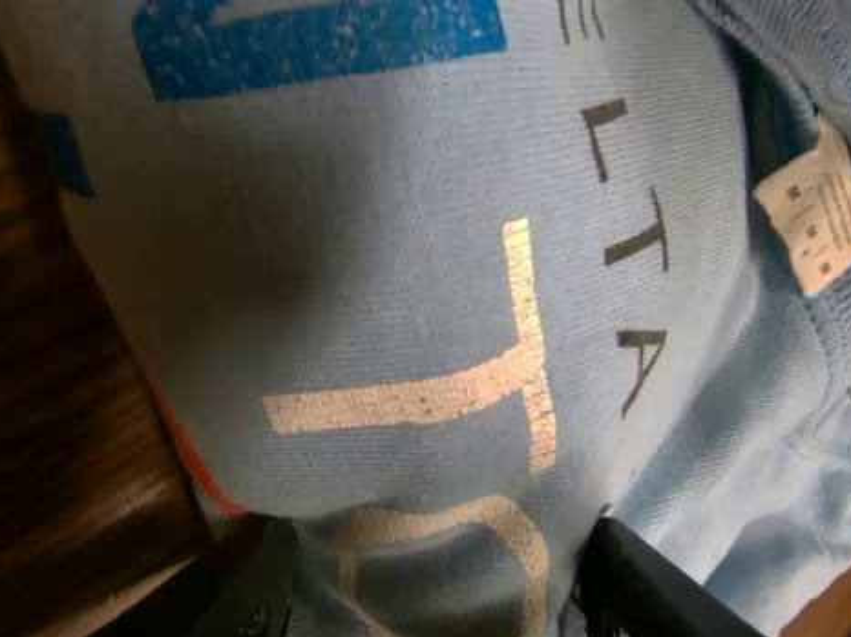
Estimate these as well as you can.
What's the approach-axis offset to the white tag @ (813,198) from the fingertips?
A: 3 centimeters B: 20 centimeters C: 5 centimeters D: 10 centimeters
C
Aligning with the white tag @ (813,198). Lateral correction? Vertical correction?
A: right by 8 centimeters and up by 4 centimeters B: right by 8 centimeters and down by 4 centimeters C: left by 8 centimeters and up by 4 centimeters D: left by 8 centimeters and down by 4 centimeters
A
